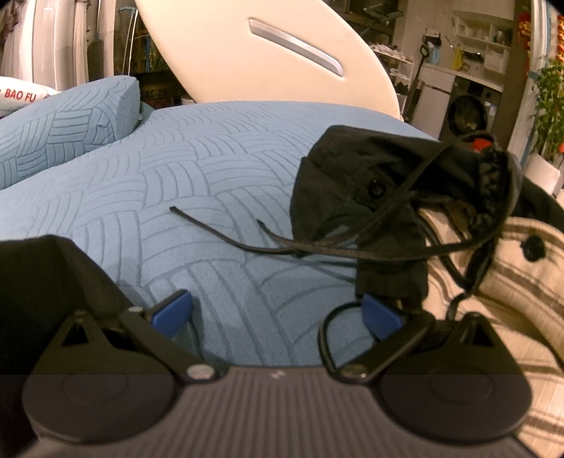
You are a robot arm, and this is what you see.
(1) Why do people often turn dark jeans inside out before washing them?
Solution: It helps protect the outer side from fading and rubbing.
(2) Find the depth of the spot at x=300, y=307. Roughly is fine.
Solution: 159 millimeters
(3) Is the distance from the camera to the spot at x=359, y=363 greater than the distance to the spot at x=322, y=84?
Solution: no
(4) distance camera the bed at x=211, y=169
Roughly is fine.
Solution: 292 millimeters
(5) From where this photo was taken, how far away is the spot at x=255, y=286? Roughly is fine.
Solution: 169 millimeters
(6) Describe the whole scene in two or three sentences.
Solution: A dark gripper with two blue-tipped fingers is held over a bed with a patterned blue cover. Black fabric with thin straps and a cream striped cloth lie on the right, and a pale headboard with a slot curves up behind. In the background there are a white curtain, shelves, a front-loading washing machine and a green plant.
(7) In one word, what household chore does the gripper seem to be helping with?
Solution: Tidying
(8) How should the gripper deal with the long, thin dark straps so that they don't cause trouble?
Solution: Gather the loose straps together before lifting so they don't snag or trail.
